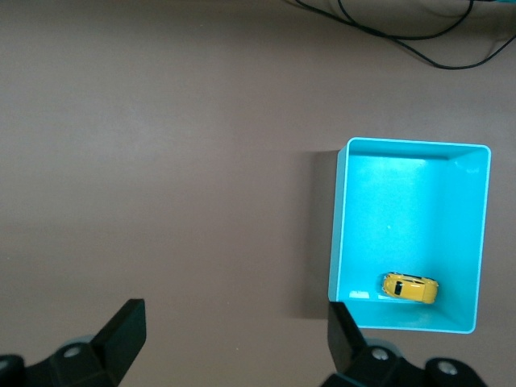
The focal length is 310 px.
### which way should the car move sideways to be horizontally centered in the image? select one please.
A. right
B. left
B. left

### What displacement of the car at [407, 286], in camera-frame left/right, up/down and forward/back, would make it coincide with the teal bin at [411, 197]?
A. left by 21 millimeters, up by 169 millimeters, forward by 29 millimeters
B. right by 21 millimeters, down by 169 millimeters, forward by 29 millimeters
C. right by 21 millimeters, up by 169 millimeters, forward by 29 millimeters
D. left by 21 millimeters, down by 169 millimeters, forward by 29 millimeters
C. right by 21 millimeters, up by 169 millimeters, forward by 29 millimeters

### With the gripper camera view in mind, would the car be narrower than 100 millimeters?
A. Yes
B. No
A. Yes

